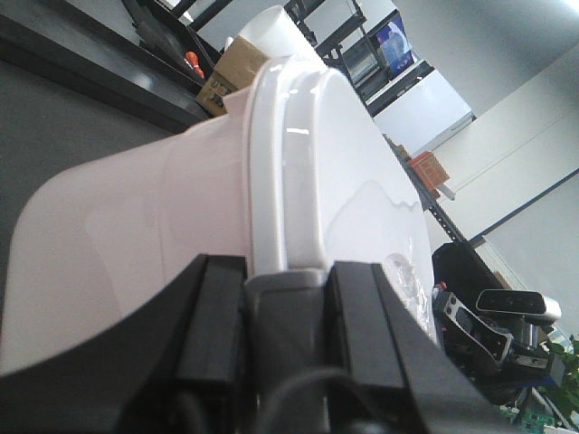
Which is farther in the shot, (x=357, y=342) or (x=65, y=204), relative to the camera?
(x=65, y=204)

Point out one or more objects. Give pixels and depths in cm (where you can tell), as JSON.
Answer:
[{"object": "white bin", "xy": [155, 226], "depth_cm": 14.8}, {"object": "cardboard box", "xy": [226, 76]}]

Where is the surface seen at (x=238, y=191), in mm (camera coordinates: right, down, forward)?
(-11, -1, 127)

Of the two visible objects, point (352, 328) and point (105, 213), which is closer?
point (352, 328)

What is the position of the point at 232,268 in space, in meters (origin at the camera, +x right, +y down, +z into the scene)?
(-0.010, 0.016, 0.102)

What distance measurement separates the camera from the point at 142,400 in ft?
0.209

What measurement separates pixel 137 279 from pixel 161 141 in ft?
0.190

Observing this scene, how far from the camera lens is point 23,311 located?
174 millimetres

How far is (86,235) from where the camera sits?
164mm

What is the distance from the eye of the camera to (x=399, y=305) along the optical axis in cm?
9.3

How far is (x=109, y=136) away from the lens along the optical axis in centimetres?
82.8

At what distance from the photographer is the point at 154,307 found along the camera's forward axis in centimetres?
8.7

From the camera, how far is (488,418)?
0.207 ft

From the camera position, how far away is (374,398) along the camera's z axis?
7.1 centimetres

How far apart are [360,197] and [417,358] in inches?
3.54

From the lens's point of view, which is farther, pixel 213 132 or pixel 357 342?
pixel 213 132

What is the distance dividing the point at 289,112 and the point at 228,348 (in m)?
0.072

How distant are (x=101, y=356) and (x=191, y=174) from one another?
0.079 meters
